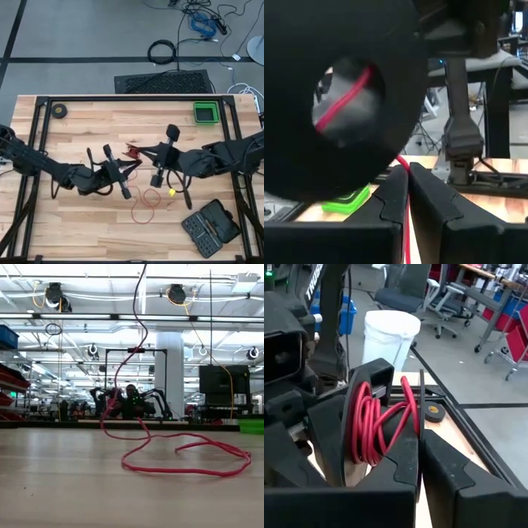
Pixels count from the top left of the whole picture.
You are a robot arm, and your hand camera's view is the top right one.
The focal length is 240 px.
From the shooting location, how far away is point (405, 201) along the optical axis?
0.07 metres

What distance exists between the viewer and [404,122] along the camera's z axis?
0.273 ft

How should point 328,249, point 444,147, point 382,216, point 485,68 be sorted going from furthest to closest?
point 485,68, point 444,147, point 382,216, point 328,249

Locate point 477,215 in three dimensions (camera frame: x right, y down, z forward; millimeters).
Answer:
(21, 21, 62)

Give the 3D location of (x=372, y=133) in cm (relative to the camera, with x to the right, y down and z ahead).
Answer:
(-0.8, 0.1, 7.7)

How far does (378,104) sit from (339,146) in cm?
1.8

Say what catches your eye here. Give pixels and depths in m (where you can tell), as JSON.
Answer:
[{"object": "round black plastic reel", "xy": [298, 95], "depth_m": 0.057}, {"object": "cord strand", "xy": [407, 243]}]

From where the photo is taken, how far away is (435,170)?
637 mm

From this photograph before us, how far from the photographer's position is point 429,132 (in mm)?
2581

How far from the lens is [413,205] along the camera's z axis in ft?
0.30

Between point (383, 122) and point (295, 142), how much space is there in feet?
0.09

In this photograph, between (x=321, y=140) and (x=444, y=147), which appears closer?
(x=321, y=140)

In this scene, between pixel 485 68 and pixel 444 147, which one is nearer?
pixel 444 147

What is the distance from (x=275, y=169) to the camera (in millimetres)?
60

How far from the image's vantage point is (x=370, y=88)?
76 mm

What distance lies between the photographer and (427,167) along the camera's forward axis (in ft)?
2.26

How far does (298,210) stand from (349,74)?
0.59 meters
